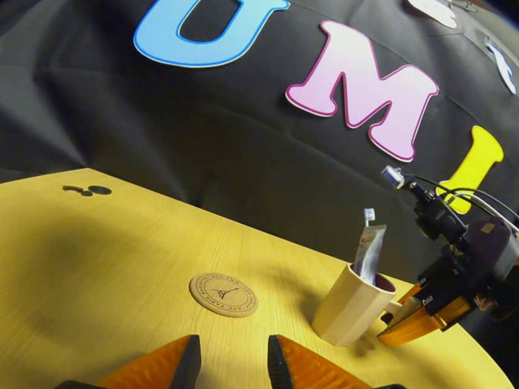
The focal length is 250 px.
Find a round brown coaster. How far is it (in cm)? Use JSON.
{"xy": [221, 294], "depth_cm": 30.6}
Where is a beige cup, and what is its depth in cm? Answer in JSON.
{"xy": [355, 301], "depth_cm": 25.8}
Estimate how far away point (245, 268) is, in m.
0.414
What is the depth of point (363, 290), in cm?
25.3
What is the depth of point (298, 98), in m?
0.446
